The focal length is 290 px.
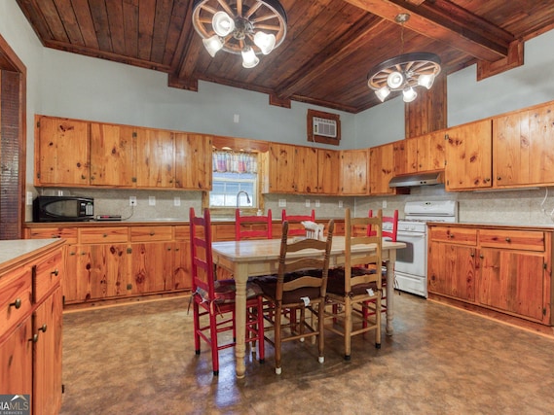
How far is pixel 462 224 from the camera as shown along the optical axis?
127 inches

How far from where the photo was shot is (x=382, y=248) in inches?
93.2

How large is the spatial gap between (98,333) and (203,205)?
2.13m

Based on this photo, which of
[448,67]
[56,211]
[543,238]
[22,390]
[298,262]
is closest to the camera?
[22,390]

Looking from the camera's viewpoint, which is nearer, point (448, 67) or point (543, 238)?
point (543, 238)

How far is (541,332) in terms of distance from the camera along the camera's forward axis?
261 centimetres

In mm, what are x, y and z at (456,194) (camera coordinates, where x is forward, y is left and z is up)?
(3892, -2387, 168)

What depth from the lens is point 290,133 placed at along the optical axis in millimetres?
5072

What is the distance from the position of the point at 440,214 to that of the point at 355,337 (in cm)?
234

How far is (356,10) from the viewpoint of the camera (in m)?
2.86

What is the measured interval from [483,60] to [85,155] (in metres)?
4.94

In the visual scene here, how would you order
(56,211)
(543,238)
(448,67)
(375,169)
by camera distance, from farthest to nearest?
(375,169), (448,67), (56,211), (543,238)

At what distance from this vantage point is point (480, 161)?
3.37 m

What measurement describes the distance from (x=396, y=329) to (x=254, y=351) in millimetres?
1339

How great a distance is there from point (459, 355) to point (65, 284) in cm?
374

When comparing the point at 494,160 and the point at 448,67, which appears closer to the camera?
the point at 494,160

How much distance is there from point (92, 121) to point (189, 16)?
5.60ft

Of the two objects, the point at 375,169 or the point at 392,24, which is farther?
the point at 375,169

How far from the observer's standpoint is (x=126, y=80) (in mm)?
3924

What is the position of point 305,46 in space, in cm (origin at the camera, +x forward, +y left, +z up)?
(350, -34, 193)

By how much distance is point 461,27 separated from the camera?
2.91m

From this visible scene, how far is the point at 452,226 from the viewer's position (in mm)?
3362

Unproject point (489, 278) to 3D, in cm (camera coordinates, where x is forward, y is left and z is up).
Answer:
(301, -219, -73)
